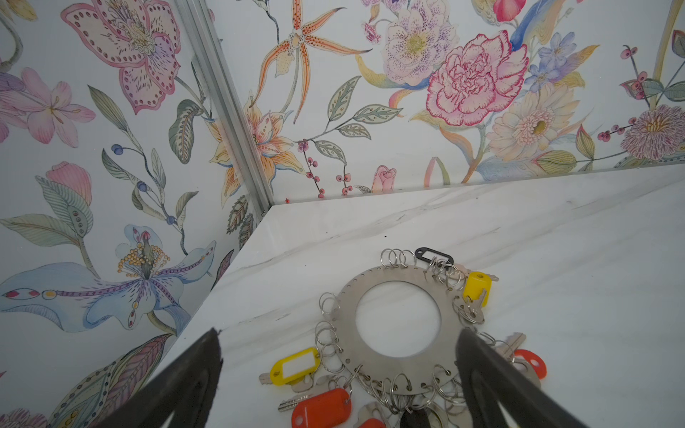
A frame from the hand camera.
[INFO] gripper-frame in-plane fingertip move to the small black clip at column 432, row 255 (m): 0.124 to the right, 0.103 down
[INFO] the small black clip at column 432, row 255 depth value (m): 0.310
